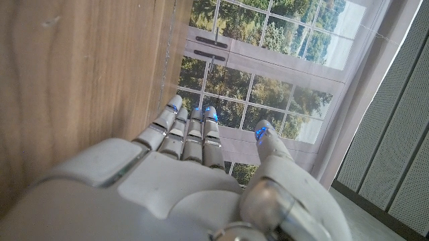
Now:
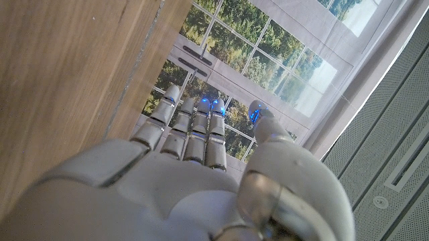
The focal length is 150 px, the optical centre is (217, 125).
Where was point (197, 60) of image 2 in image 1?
[212, 47]
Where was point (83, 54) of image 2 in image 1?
[135, 47]
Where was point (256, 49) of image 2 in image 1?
[269, 15]
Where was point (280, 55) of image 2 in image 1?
[296, 12]
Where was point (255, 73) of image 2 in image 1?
[273, 41]
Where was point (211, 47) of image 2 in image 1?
[223, 29]
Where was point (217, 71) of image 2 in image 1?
[234, 52]
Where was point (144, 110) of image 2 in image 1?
hidden
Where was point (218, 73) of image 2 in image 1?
[235, 54]
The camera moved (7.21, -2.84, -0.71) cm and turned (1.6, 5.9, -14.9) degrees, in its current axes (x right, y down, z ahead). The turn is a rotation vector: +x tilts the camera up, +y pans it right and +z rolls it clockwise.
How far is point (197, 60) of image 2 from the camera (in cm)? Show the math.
In image 1: (212, 47)
Lens distortion: small, but non-square pixels can throw off triangulation
Depth ≈ 59.8 cm
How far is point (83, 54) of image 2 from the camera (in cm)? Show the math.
In image 1: (135, 47)
Lens distortion: small, but non-square pixels can throw off triangulation
Depth ≈ 18.6 cm
